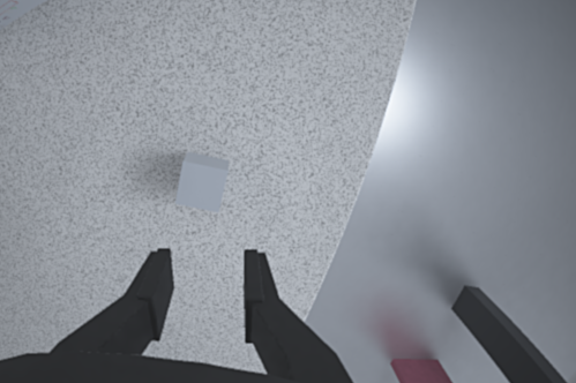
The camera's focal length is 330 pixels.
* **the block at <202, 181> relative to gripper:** 10 millimeters left; 8 millimeters up; 88 millimeters forward
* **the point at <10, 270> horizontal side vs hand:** Left
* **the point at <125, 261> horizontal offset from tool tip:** 77 millimeters left
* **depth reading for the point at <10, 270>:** 249 millimeters
